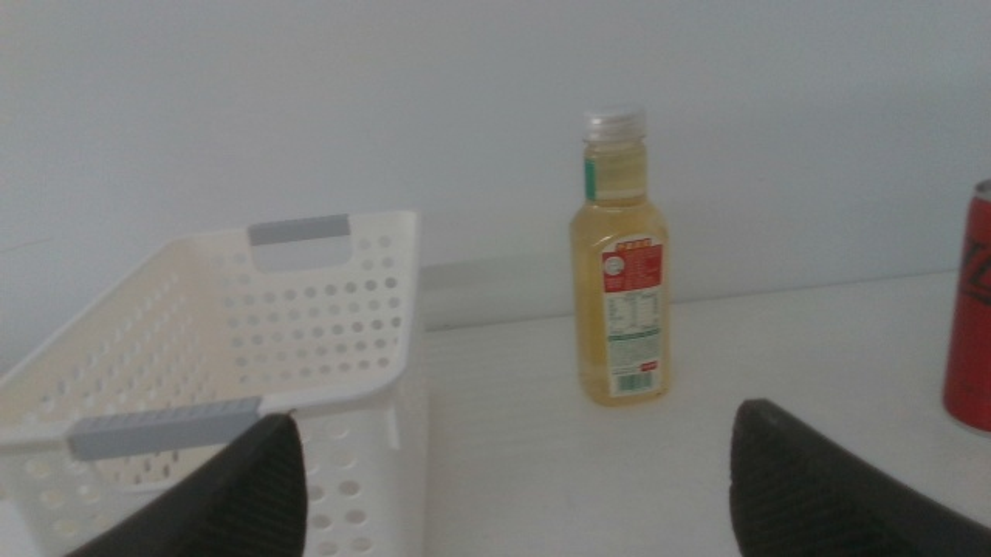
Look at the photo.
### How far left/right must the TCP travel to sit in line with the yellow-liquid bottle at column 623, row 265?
right by 7.8 centimetres

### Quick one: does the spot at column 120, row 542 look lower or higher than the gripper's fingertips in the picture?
lower

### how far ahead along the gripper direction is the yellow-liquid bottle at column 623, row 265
roughly 31.6 centimetres

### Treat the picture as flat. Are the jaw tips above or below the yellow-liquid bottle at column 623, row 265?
below

